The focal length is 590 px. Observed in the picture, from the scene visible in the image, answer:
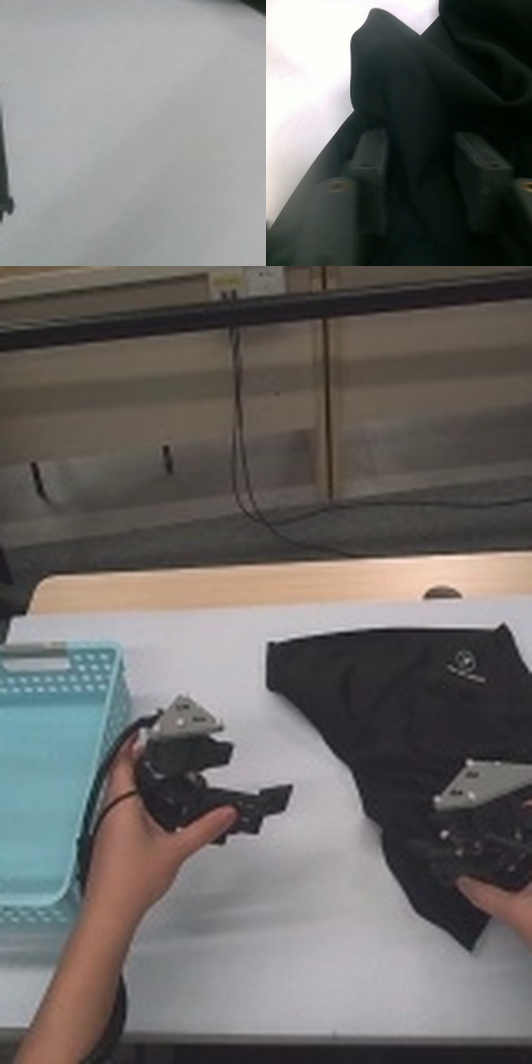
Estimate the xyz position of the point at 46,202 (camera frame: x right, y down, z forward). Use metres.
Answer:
(-0.024, 0.019, 0.168)

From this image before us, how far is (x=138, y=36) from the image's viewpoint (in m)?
0.198

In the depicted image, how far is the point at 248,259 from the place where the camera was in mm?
166

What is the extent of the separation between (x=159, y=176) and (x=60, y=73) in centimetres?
4.6

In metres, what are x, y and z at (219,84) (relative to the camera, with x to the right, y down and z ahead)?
(0.029, -0.016, 0.193)

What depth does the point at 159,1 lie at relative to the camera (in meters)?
0.207

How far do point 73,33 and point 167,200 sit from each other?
66 mm

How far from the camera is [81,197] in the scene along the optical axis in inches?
6.68

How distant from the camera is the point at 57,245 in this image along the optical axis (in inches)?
6.40

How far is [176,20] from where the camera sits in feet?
0.667

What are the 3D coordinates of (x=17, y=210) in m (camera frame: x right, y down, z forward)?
(-0.031, 0.021, 0.166)

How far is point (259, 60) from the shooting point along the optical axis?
19.9 cm

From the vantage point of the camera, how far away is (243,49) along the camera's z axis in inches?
7.90

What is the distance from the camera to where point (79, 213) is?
168 millimetres
